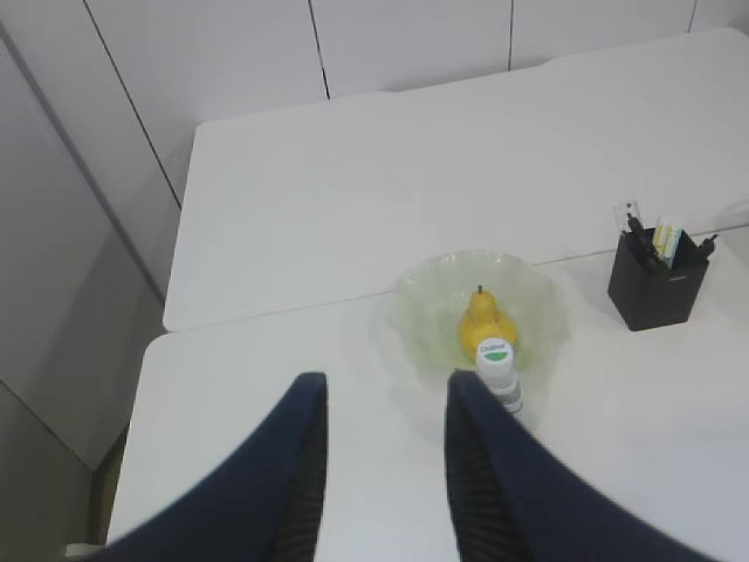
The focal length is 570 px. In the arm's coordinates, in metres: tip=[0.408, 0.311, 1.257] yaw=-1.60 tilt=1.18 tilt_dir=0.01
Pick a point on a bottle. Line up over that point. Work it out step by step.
Bottle: pixel (495, 356)
Spot straight below the gripper: below the image
Offset right in the image ≈ 0.073 m
Offset up in the image ≈ 0.246 m
Image right, in the arm's axes = (cos(yaw), sin(yaw)) = (cos(-1.60), sin(-1.60)) = (-0.029, -1.000)
Image up, in the arm's axes = (-sin(yaw), cos(yaw)) = (1.000, -0.029)
Move = offset right * image right + offset up * image up = 0.073 * (-0.029, -1.000) + 0.246 * (1.000, -0.029) = (0.244, -0.080) m
Goal = tip + move = (0.408, 0.311) + (0.244, -0.080) = (0.652, 0.231) m
Distance to move = sqrt(0.244^2 + (-0.080)^2) = 0.257 m
Lined up already (within 0.02 m)? 0.257 >= 0.02, so no
